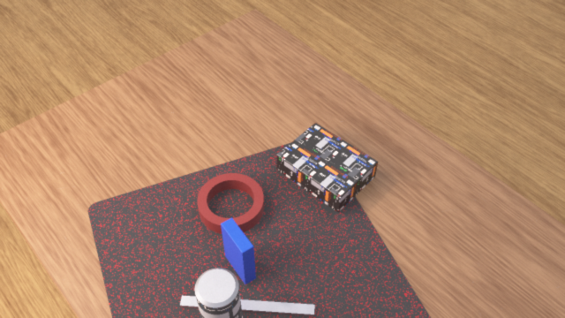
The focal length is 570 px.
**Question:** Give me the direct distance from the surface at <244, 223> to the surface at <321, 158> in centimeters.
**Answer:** 17.2

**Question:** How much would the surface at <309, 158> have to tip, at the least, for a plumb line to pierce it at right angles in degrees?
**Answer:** 0

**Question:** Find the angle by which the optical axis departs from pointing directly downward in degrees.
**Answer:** 41

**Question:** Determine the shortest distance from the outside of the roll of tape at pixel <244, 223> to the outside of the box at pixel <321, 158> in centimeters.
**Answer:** 5.5

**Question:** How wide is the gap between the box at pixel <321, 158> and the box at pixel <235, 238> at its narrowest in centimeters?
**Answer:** 16.1

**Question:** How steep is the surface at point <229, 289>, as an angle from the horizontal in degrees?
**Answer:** 1

